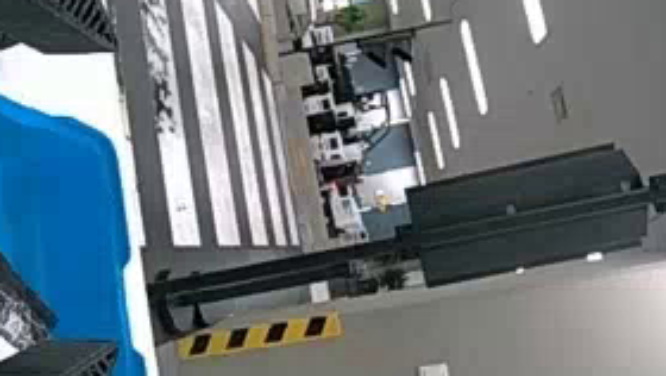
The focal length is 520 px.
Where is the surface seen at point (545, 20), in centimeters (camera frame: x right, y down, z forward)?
(173.2, -137.2, 431.7)

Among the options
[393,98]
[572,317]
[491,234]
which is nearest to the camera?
[491,234]

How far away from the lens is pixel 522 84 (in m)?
5.168

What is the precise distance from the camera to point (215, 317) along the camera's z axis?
299.2cm

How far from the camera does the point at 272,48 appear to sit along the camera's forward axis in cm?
676.6

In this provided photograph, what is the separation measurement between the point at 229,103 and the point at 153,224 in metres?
2.018

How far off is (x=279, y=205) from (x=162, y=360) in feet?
11.360

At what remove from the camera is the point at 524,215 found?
1606mm

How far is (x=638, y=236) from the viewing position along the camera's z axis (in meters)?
1.690

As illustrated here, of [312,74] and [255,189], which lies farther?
[312,74]

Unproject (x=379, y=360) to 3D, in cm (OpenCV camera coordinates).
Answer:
(20.4, 77.3, 231.7)

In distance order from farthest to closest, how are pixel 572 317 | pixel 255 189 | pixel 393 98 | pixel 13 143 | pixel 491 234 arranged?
1. pixel 393 98
2. pixel 255 189
3. pixel 572 317
4. pixel 491 234
5. pixel 13 143

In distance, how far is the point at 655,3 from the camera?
2821 mm

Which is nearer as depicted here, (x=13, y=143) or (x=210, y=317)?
(x=13, y=143)

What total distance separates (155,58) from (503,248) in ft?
6.959

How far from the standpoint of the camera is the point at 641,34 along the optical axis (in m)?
3.009

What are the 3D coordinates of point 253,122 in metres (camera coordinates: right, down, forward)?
(-0.790, -0.642, 5.052)

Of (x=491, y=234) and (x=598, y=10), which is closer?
(x=491, y=234)

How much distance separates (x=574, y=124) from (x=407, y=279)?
891.3 cm

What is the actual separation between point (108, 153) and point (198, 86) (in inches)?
125.50

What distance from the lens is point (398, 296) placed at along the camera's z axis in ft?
8.757

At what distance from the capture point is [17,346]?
0.352m

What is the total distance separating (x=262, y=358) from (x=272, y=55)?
509.8 centimetres
